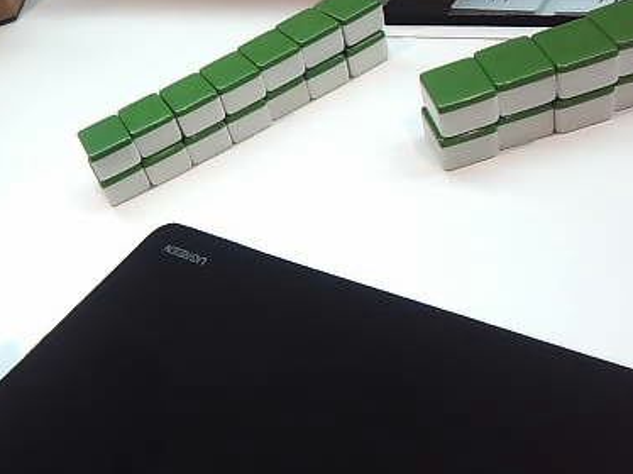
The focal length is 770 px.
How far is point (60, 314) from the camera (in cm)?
48.3
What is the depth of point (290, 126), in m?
0.552
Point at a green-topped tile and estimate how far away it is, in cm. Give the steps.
Pixel: (107, 134)
Endpoints: (85, 147), (124, 127)
Size in the image = sqrt((124 - 85)^2 + (147 - 127)^2) = 44 px
True size ≈ 3.0 cm
Depth = focal length * true size / size in the image = 770 * 3.0 / 44 = 52.5 cm
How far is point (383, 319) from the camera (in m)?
0.389
